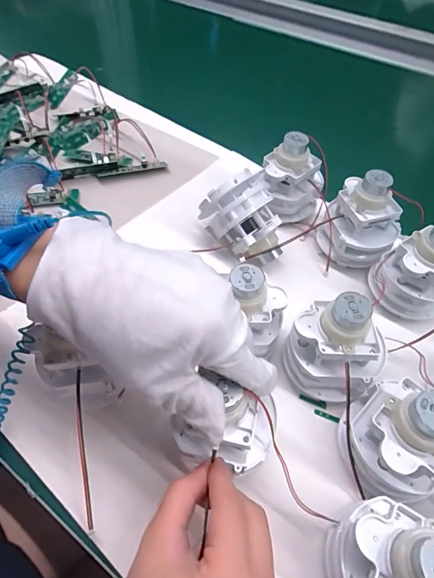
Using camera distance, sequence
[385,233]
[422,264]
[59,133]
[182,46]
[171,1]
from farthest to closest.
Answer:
[182,46] → [171,1] → [59,133] → [385,233] → [422,264]

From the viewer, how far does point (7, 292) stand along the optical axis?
0.573ft

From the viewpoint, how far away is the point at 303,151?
0.354 metres

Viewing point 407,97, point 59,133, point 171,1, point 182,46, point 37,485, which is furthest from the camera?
point 407,97

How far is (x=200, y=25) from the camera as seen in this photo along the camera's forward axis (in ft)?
3.015

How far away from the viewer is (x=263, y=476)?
9.89 inches

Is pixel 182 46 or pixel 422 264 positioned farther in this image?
pixel 182 46

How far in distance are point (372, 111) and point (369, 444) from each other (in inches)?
53.84

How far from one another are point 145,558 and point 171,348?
3.93 inches

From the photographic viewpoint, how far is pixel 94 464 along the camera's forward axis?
25.6 centimetres

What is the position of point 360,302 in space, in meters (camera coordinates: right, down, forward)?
(0.093, 0.009, 0.240)

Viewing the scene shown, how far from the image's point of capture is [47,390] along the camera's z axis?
28.8 cm

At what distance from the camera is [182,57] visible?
112.5 centimetres

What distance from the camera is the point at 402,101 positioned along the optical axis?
4.108 ft

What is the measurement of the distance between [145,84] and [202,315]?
1.485m

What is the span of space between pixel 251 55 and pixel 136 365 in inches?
42.99

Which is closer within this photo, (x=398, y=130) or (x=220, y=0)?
(x=220, y=0)

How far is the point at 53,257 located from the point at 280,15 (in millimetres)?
908

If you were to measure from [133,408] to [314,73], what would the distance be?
118.3 centimetres

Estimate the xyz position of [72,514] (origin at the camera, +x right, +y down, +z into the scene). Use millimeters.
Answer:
(-93, 145, 238)

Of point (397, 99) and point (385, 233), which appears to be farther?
point (397, 99)

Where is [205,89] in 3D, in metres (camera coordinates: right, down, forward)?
(-0.039, -0.683, 1.262)

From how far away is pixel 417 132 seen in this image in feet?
4.301
